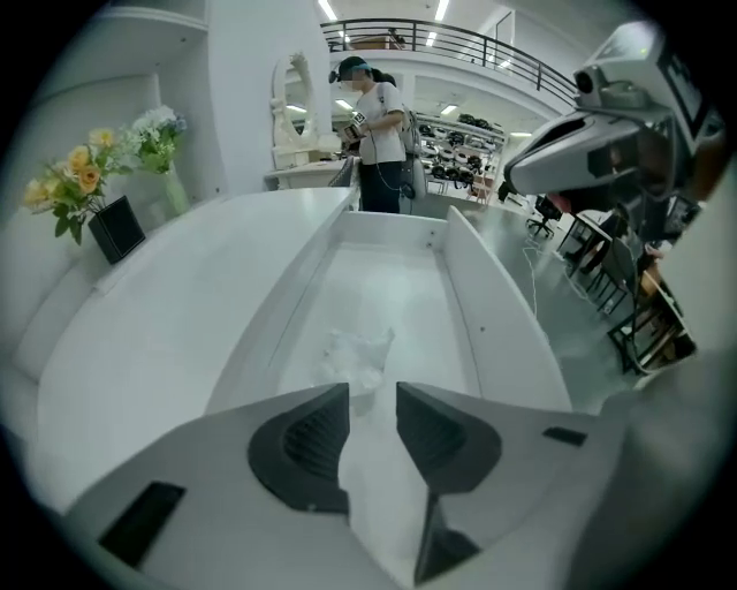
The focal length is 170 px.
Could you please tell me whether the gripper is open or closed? The gripper is open, with a gap between its two fingers.
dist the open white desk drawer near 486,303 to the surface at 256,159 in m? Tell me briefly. 1.150 m or so.
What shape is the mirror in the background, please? The mirror has a roughly oval shape.
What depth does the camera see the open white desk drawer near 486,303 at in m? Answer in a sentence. I'd estimate 0.214 m.
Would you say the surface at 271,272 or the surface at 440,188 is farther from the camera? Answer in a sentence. It's the surface at 440,188.
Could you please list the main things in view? Drawer, crumpled white item, flowers, mirror, person, railing, robot arm, gripper.
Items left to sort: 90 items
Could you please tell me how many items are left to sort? There are 90 items left to sort.
